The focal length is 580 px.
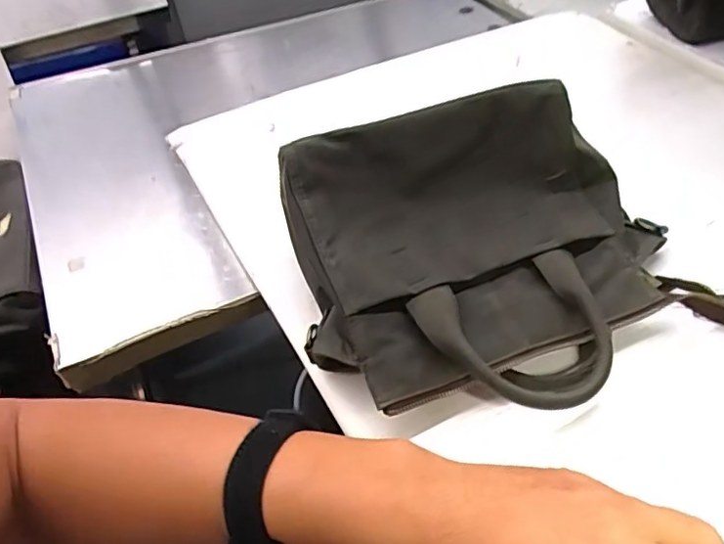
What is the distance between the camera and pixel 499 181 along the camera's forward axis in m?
0.464

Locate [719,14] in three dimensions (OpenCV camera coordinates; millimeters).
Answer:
(445, -320, 713)

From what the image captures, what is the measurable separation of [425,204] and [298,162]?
103 millimetres

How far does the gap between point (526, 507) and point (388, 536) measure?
6.0 cm

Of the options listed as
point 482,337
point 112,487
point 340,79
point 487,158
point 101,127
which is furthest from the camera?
point 101,127

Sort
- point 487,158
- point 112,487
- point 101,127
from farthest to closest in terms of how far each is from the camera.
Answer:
point 101,127, point 487,158, point 112,487

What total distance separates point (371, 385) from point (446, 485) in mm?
128

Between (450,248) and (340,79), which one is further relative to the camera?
(340,79)

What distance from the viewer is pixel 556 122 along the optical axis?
46.1 cm

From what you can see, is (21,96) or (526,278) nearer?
(526,278)

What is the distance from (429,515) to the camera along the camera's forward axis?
24.6 centimetres

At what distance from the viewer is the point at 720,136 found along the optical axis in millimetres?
608

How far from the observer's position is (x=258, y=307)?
508 millimetres

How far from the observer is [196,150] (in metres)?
0.656

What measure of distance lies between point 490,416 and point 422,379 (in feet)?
0.184

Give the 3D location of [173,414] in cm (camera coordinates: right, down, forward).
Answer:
(-10.3, 7.8, 31.6)

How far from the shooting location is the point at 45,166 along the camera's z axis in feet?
2.650

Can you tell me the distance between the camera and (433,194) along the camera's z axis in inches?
17.76

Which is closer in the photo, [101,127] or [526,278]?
[526,278]

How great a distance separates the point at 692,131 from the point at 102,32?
93.3 centimetres

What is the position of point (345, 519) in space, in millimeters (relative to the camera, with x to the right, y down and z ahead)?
(-7, 107, 251)

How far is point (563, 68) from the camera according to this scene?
734 mm

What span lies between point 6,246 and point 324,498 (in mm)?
484
